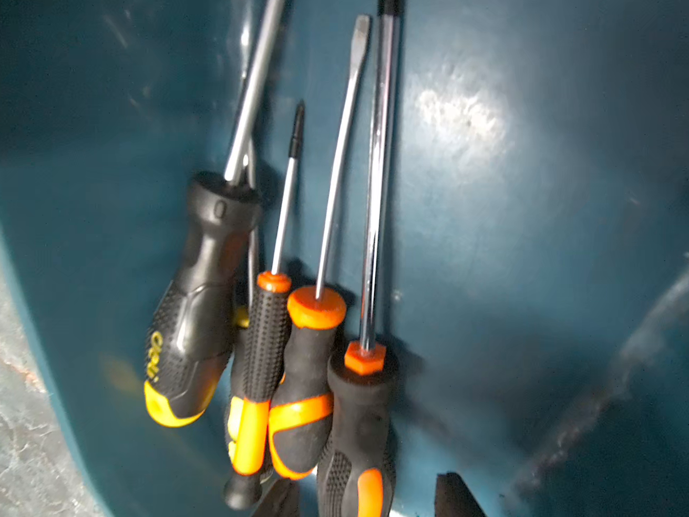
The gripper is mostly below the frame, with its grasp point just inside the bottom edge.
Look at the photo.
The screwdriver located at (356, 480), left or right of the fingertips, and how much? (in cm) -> Left by 0.8 centimeters
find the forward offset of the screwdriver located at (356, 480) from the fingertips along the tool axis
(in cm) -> 2.3 centimeters
